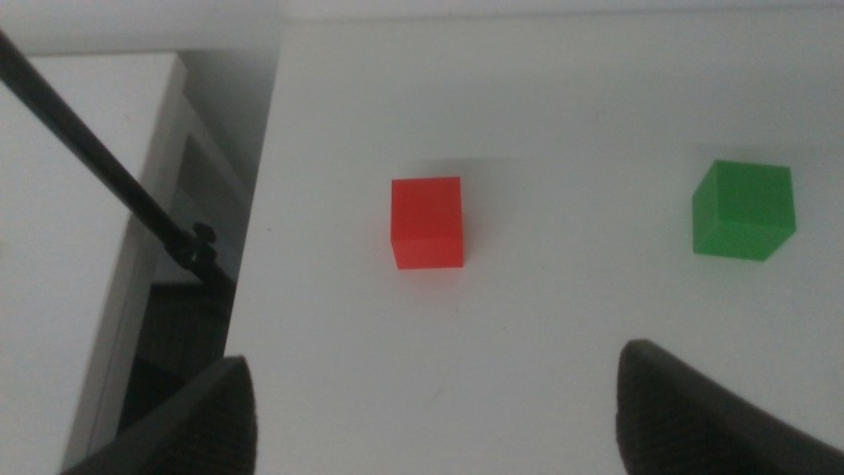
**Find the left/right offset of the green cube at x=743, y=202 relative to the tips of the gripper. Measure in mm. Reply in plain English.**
For the green cube at x=743, y=202: 214 mm to the right.

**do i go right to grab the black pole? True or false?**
false

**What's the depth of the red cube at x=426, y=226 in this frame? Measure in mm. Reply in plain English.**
I'd say 414 mm.

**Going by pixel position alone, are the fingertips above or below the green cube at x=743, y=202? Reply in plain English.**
In the image, the fingertips are below the green cube at x=743, y=202.

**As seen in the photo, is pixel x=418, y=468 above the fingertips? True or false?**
False.

